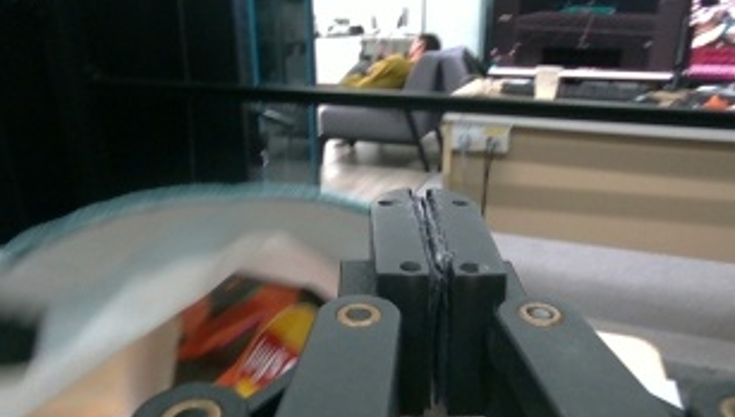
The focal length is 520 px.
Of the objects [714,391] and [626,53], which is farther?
[626,53]

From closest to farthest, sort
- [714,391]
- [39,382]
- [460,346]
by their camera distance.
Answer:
[714,391], [460,346], [39,382]

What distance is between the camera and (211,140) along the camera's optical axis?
162.7 cm

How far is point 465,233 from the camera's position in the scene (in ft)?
0.306

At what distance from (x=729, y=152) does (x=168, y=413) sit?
1.635 m

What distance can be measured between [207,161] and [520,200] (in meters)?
0.975

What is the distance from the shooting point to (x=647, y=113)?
109.0cm

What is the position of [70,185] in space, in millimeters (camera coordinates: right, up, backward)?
(-882, 67, -1582)

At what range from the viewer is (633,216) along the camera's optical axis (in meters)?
1.493

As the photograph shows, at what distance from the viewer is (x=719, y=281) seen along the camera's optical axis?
2.017m

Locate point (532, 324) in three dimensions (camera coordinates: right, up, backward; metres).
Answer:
(0.022, -0.016, -0.069)

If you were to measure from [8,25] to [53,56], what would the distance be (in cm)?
11.8

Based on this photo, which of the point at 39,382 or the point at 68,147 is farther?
the point at 68,147

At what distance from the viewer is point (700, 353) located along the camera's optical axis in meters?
1.593

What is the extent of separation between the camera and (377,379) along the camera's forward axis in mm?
60

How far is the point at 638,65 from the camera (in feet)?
5.563

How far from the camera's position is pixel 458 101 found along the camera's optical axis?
1200 mm

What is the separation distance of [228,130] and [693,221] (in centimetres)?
140.1

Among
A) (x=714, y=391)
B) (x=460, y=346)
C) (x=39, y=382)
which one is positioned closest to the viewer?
(x=714, y=391)

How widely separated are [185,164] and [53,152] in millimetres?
357

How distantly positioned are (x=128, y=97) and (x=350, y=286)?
1608mm

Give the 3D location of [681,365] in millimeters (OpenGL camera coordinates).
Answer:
(967, -484, -1547)
